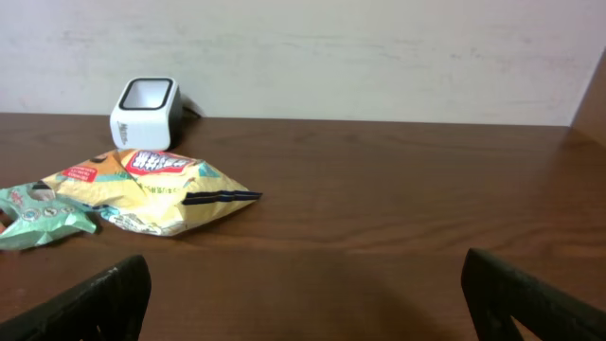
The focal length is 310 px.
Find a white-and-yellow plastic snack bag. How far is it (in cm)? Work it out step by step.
Location: (158, 192)
Edges: (49, 176), (244, 206)
Span in pixels = sqrt((244 - 49)**2 + (206 - 176)**2) = 197 px
Physical span ~ 22.4 cm
Depth = focal length * physical span / span in pixels = 310 * 22.4 / 197 = 35.2 cm
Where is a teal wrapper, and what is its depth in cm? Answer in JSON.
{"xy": [49, 219], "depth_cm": 31.2}
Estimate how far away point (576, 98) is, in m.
0.584
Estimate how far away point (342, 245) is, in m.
0.329
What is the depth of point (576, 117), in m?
0.597
